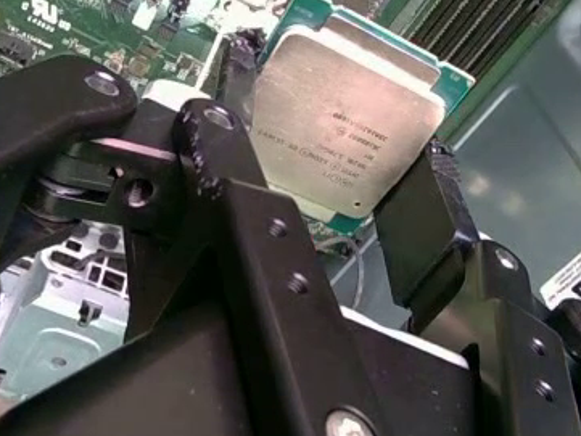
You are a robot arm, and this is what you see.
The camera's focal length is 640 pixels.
Which is farther from the spot the photo was taken from, point (554,287) or point (251,15)?

point (251,15)

In three-dimensional space, how far apart are point (306,158) and point (441,86) (centimetres)?

3.5 cm

I want to know how far point (210,224) is from the camera. Measure in centimetres.

9.1 cm

Could you figure out which of point (39,0) and point (443,66) is farther away?

point (39,0)

I'd like the distance from the camera to point (441,86). Measure in centimetres.

14.5 cm

